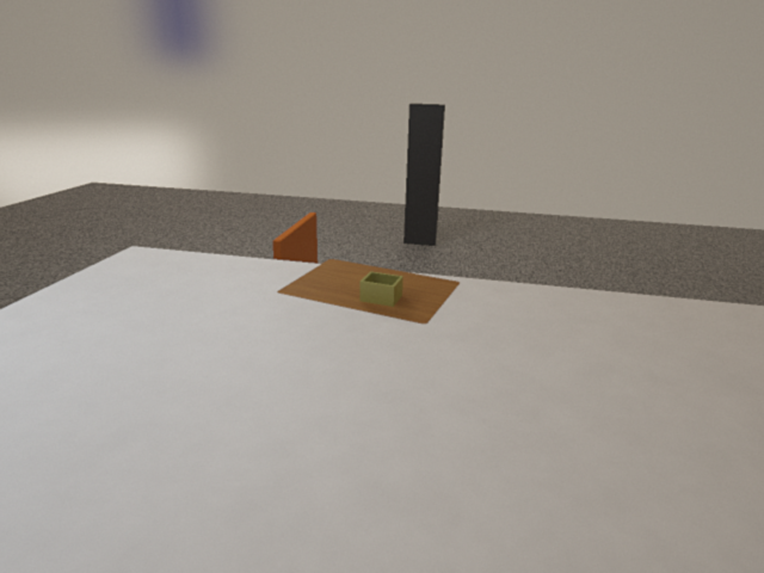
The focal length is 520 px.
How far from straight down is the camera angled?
Approximately 67°.

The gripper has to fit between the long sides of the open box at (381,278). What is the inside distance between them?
Approximately 5 centimetres.

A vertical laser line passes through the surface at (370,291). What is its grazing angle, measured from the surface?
Approximately 0°.

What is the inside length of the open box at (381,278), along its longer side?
Approximately 6 centimetres.

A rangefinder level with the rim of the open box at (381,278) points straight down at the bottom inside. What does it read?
Approximately 4 centimetres.

